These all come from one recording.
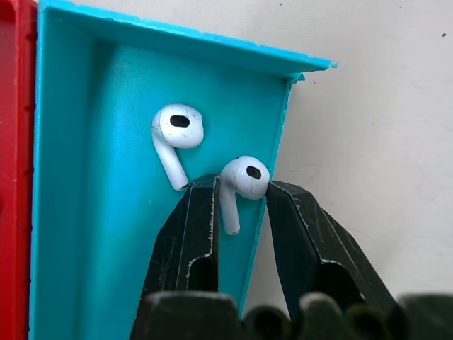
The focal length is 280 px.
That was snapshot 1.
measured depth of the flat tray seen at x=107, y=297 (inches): 4.6
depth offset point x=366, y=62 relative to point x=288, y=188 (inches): 0.9
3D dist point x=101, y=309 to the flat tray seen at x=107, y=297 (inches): 0.3
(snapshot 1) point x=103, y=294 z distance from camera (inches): 4.6
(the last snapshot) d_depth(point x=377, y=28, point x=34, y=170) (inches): 1.4
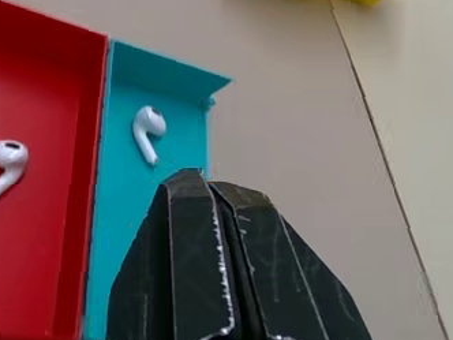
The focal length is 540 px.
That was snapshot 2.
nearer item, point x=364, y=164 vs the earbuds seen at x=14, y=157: earbuds seen at x=14, y=157
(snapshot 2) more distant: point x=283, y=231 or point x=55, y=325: point x=55, y=325
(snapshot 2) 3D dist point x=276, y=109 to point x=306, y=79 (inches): 1.9
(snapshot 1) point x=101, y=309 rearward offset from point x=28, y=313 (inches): 1.4
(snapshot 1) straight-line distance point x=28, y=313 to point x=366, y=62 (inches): 5.7
